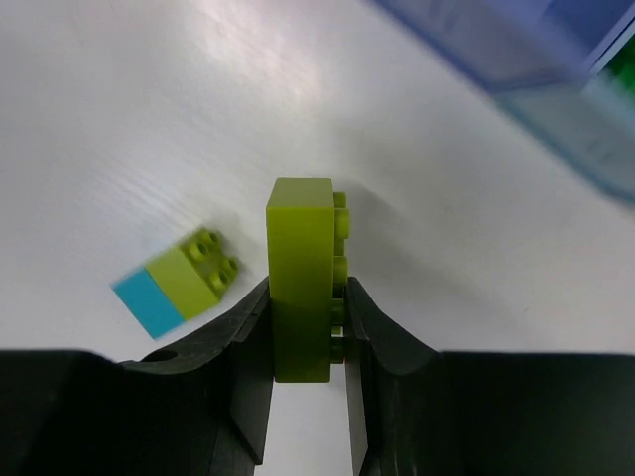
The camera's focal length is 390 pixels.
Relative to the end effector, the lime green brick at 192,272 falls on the left.
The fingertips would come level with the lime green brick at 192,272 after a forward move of 0.01 m.
